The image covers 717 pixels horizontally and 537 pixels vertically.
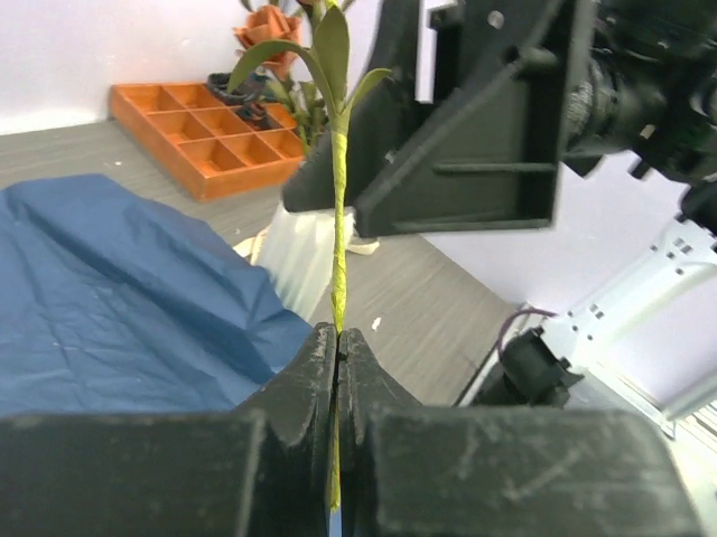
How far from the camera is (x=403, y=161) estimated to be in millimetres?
170

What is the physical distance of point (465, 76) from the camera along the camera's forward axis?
21.1cm

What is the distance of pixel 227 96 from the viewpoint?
88.1 cm

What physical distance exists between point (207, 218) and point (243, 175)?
0.337 ft

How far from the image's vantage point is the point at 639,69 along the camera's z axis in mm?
249

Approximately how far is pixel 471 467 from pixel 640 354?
0.925 metres

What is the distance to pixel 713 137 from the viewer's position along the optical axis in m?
0.264

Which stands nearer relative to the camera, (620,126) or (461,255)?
(620,126)

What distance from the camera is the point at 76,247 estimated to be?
539 mm

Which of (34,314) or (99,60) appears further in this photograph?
(99,60)

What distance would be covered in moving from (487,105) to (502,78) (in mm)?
10

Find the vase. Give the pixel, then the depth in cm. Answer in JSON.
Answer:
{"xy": [298, 252], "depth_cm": 46.8}

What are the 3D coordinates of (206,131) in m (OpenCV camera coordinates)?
(-0.257, -0.231, 0.808)

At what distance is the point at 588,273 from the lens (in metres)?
0.820

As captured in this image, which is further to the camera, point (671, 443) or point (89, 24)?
point (671, 443)

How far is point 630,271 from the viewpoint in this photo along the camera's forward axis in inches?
20.63

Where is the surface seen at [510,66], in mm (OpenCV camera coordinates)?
(52, -70, 169)

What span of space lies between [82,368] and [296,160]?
1.666 ft
